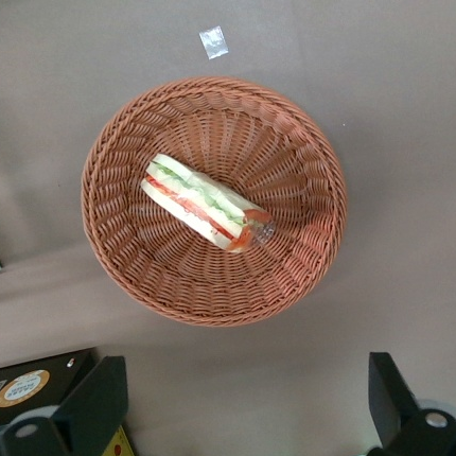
> From the camera's perspective, should a hand pushing the sandwich sideways away from the gripper start on its right or left side?
(A) right
(B) left
A
> If the sandwich is the target, is a leftward correction in the camera view the wrong move?
(A) no
(B) yes
A
> With 12 o'clock as straight ahead, which is closer to the direction of the basket at (307, 251) for a viewer in front of the camera looking back at it: 3 o'clock or 9 o'clock?
(A) 9 o'clock
(B) 3 o'clock
A
